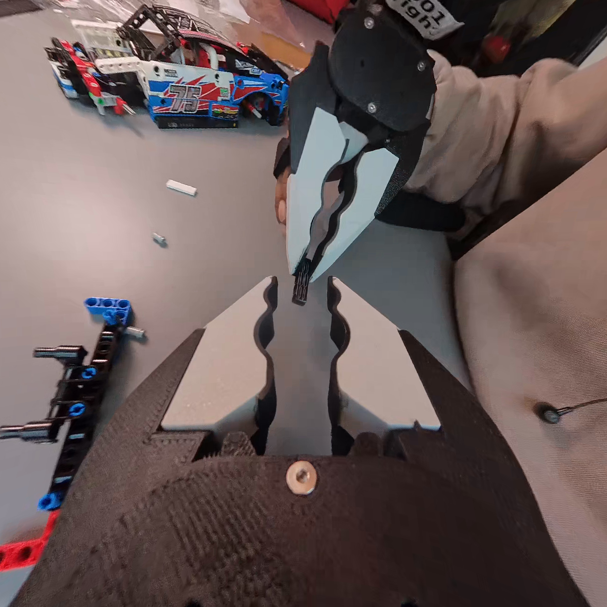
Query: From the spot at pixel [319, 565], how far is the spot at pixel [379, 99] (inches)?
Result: 8.2
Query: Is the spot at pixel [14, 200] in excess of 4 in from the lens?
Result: Yep.
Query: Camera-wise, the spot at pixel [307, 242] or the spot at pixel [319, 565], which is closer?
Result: spot at pixel [319, 565]
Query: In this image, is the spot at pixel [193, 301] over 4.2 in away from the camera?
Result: Yep.
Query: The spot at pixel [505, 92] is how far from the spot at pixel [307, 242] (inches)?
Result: 11.6
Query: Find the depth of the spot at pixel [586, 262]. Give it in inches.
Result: 7.0
